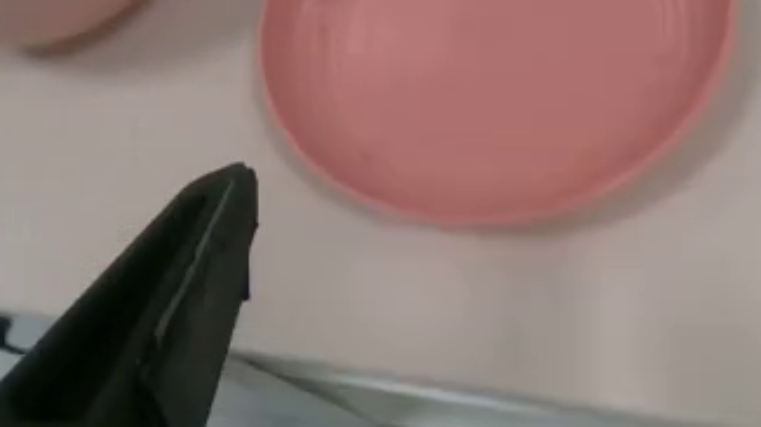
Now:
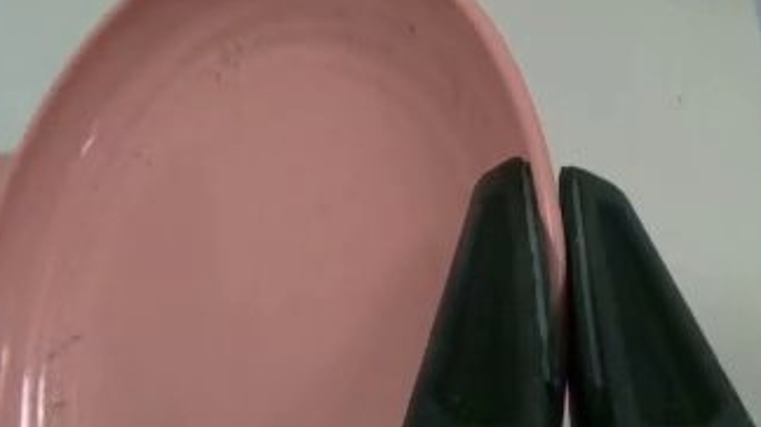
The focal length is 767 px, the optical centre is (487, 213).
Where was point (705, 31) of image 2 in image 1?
out of view
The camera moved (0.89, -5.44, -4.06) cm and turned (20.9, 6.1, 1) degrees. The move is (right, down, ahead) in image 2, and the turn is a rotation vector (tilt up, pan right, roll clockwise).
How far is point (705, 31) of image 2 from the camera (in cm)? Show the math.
Same point in image 1: out of view, so can't triangulate
Depth ≈ 51.4 cm
